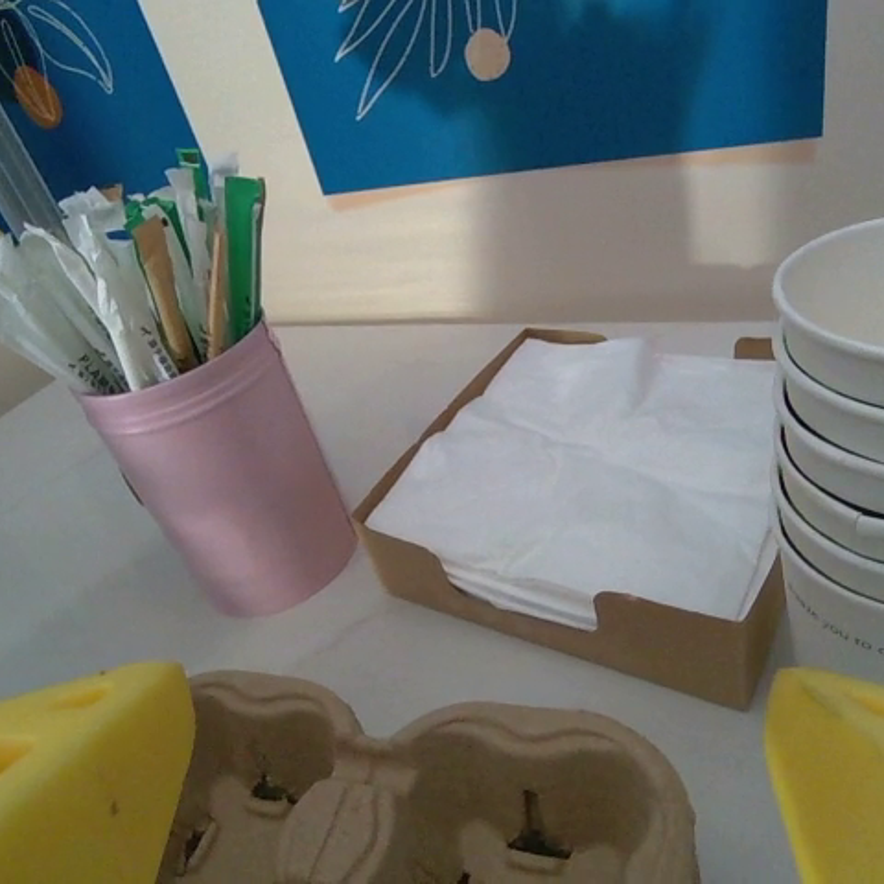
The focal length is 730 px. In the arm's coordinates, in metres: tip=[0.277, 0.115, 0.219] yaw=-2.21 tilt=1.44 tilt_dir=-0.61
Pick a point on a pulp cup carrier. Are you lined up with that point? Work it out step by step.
Pulp cup carrier: pixel (435, 802)
Going straight down, the gripper lands: below the image
Offset right in the image ≈ -0.050 m
Offset up in the image ≈ 0.076 m
Image right, in the arm's axes = (cos(yaw), sin(yaw)) = (cos(-2.21), sin(-2.21)) = (-0.597, -0.803)
Image up, in the arm's axes = (-sin(yaw), cos(yaw)) = (0.803, -0.597)
Move = offset right × image right + offset up × image up = -0.050 × (-0.597, -0.803) + 0.076 × (0.803, -0.597) = (0.091, -0.005) m
Target = tip + move = (0.277, 0.115) + (0.091, -0.005) = (0.368, 0.110) m
Length of the move = √(0.091² + (-0.005)²) = 0.091 m
Lined up (within 0.02 m)? 0.091 ≥ 0.02, so no
